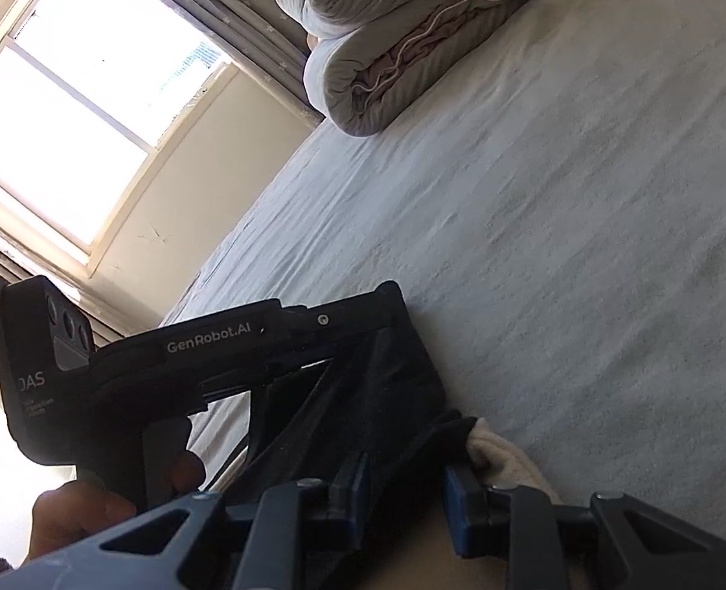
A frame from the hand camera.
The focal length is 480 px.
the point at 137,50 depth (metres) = 2.117
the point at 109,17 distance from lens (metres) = 2.010
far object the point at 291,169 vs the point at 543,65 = point at 291,169
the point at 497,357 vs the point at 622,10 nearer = point at 497,357
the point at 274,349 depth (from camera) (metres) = 0.205
